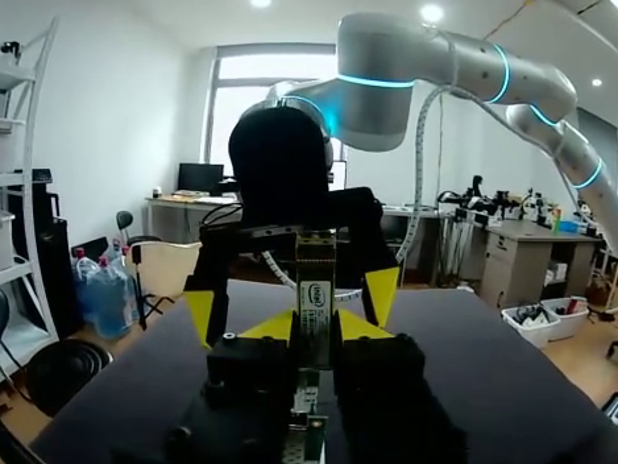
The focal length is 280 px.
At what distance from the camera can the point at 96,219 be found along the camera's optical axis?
184.1 centimetres

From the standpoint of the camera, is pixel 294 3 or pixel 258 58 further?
pixel 258 58

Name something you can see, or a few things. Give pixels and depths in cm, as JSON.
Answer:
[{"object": "silver optical module", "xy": [315, 281], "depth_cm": 10.7}]

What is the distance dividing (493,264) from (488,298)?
0.881 ft

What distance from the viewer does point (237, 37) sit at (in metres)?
2.501

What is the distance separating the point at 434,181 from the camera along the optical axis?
9.081 feet

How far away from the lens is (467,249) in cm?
219.5

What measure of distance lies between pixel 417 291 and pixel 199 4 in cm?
279.5

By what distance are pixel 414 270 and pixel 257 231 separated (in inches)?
116.14

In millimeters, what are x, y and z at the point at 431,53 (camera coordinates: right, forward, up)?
(138, 241, 198)

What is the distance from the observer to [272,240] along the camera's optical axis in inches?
8.15

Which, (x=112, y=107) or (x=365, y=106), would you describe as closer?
(x=365, y=106)

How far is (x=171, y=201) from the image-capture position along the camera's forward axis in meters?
2.387

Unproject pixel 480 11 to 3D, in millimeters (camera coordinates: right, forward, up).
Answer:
(1471, 1444, 1839)

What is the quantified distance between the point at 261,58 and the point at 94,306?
10.098 ft

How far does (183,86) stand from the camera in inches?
109.27

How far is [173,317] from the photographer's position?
461 millimetres

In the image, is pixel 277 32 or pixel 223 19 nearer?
pixel 223 19
